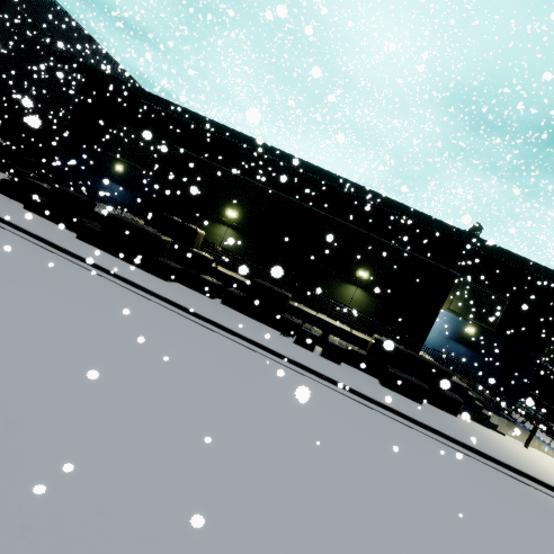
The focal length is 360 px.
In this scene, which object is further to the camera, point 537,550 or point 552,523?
point 552,523

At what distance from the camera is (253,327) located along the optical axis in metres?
16.0

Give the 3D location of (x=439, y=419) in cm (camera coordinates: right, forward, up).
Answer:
(673, 1390, -589)

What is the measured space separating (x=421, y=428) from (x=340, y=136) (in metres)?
10.6

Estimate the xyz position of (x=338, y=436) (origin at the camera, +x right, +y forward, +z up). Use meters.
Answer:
(1.60, 8.82, -4.09)

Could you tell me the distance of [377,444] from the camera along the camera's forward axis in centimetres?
937

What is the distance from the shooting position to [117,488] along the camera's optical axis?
14.9ft

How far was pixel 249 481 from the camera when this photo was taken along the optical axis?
566 cm

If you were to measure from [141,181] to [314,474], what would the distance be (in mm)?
29284

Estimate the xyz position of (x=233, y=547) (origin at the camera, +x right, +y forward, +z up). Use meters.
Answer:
(-0.52, 4.27, -3.35)

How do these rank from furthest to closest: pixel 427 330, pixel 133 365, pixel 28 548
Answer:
1. pixel 427 330
2. pixel 133 365
3. pixel 28 548

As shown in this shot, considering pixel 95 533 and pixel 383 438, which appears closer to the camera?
pixel 95 533

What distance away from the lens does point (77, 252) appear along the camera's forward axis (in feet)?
50.1

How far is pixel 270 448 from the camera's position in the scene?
22.7 feet

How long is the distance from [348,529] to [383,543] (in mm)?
634

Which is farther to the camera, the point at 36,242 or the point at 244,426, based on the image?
the point at 36,242

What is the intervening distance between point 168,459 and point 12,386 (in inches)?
103

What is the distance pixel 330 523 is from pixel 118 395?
427 centimetres

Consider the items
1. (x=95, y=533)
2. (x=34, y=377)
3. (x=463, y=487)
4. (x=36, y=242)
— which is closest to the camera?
(x=95, y=533)

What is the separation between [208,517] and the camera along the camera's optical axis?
4.61 metres

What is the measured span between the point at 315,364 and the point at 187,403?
25.0 feet

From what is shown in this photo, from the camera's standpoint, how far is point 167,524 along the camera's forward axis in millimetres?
4266

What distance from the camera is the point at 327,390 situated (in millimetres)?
12292
